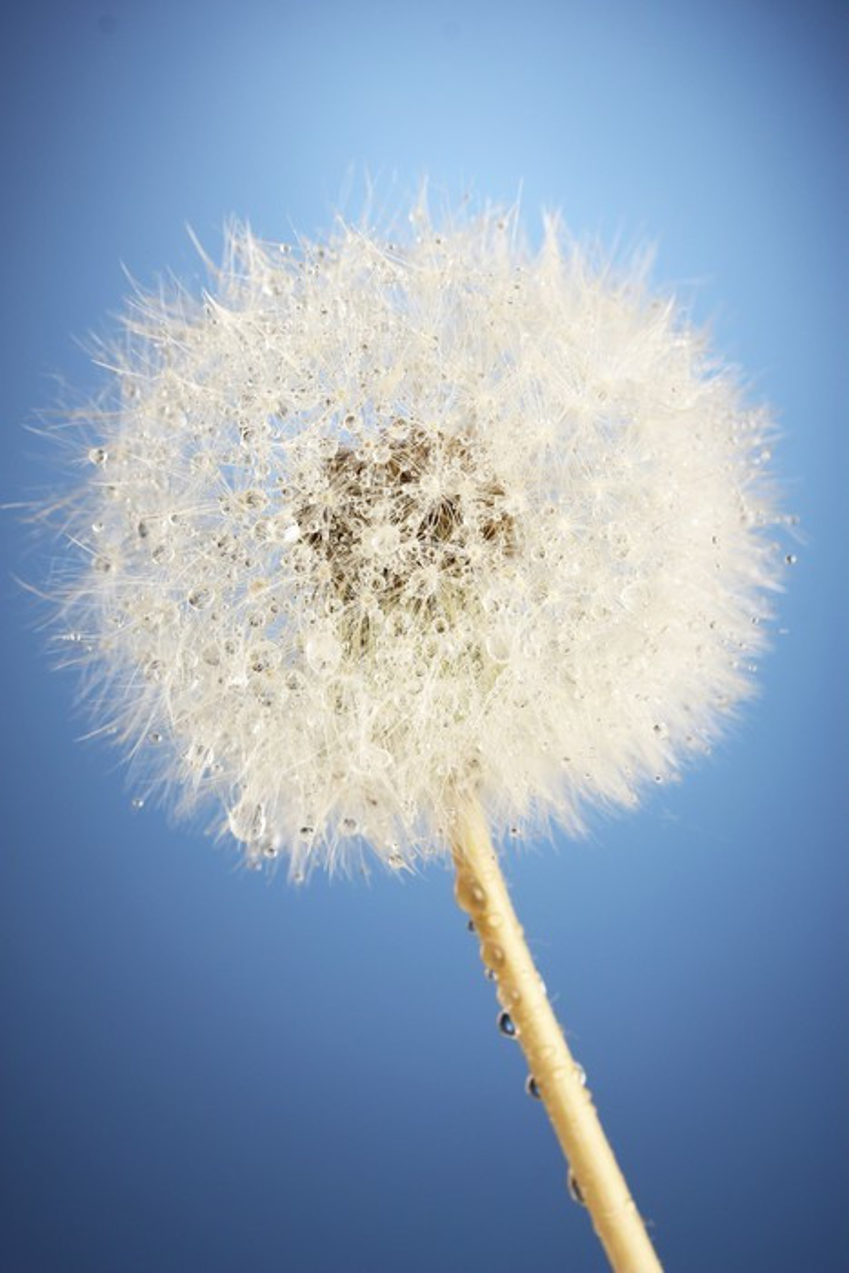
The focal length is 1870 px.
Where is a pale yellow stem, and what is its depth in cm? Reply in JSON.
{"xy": [548, 1048], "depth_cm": 11.0}
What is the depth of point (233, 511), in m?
0.108
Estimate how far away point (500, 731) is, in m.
0.109
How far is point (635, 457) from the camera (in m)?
0.112
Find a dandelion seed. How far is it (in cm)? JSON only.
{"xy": [417, 550], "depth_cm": 10.6}
